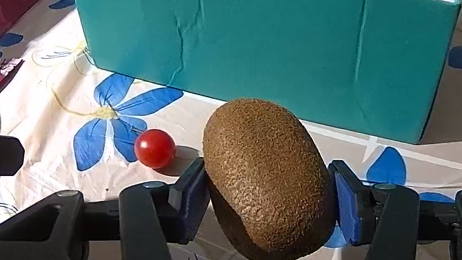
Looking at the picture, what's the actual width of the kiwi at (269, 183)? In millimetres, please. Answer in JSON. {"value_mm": 38}
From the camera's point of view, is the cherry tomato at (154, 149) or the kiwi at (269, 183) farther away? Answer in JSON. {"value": "cherry tomato"}
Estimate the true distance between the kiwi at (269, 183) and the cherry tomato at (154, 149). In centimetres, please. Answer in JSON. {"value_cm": 14.6}
